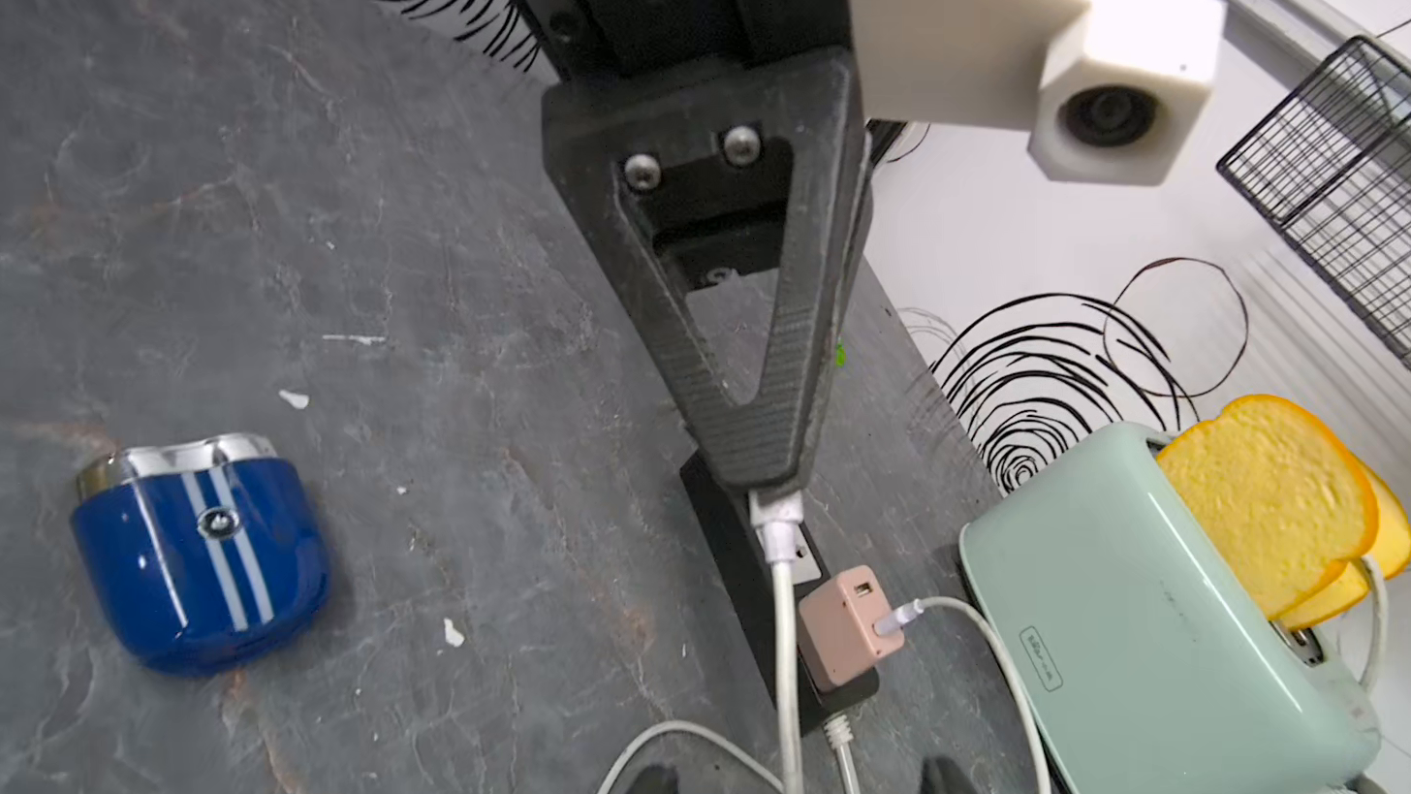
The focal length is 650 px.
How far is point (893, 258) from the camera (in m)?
0.823
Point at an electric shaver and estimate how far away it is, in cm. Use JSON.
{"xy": [202, 547], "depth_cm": 20.0}
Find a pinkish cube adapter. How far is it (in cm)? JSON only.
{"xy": [840, 633], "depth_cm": 30.3}
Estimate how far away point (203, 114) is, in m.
0.334
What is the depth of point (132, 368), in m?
0.246
